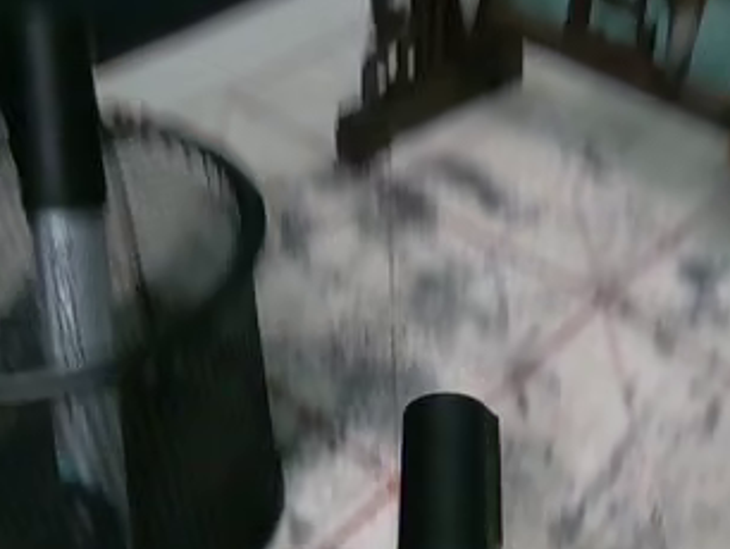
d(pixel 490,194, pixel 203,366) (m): 0.192
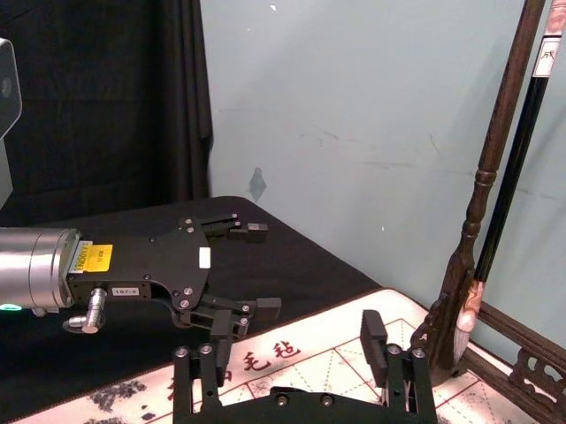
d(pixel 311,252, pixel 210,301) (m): 0.338
